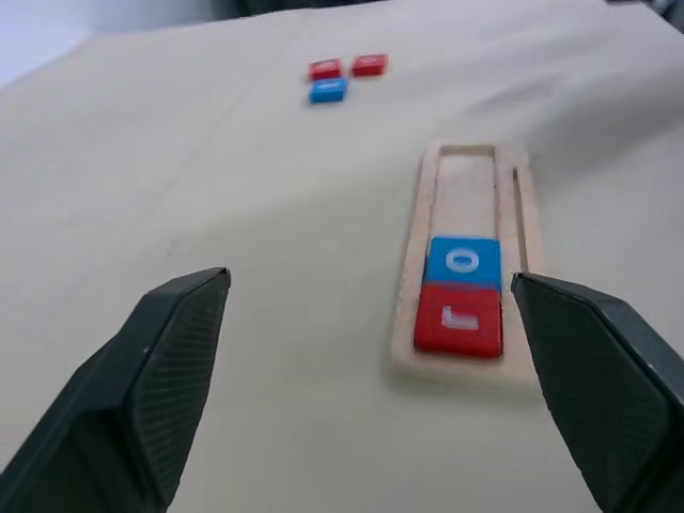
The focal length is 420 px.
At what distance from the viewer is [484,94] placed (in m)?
0.348

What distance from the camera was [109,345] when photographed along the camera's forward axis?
0.214 feet

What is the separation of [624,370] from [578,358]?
0.012m

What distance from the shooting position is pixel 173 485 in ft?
0.233

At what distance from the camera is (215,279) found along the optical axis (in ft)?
0.306

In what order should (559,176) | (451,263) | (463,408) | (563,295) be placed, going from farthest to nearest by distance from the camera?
(559,176) → (451,263) → (463,408) → (563,295)

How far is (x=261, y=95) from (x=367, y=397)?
36.0 centimetres

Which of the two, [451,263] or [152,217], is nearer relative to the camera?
[451,263]

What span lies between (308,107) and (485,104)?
156 millimetres

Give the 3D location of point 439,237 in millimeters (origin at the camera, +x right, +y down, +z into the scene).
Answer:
(48, -10, 207)

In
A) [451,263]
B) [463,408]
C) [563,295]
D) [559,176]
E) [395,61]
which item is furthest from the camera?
[395,61]

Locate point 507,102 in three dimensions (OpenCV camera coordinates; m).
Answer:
(0.131, -0.125, 0.332)

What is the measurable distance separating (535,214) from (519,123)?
10.9 centimetres

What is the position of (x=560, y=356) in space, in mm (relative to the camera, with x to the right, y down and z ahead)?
(43, 19, 82)

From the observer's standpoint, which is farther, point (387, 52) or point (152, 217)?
point (387, 52)

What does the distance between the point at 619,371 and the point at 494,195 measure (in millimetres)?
196

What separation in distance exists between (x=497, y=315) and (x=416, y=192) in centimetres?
11.5

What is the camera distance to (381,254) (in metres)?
0.224

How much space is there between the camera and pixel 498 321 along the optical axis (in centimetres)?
16.6

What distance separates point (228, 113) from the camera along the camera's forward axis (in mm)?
409

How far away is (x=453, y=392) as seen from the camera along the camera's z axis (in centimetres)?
15.7

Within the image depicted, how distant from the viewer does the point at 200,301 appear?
82 millimetres
